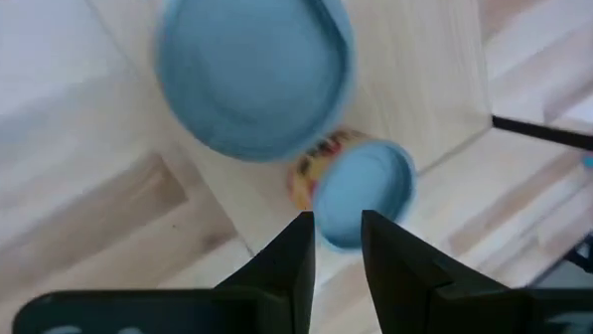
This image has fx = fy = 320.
Question: The spot at (555, 3) is how far from the camera?
Answer: 0.283 m

Question: What distance is the spot at (273, 173) from the camera at?
Answer: 0.178 m

Question: What is the Euclidean distance between the spot at (122, 263) and the spot at (538, 259)?
Answer: 0.502 m

Question: Can you tell if the spot at (538, 259) is closer to the camera than the spot at (81, 241)? (yes/no)
Answer: no

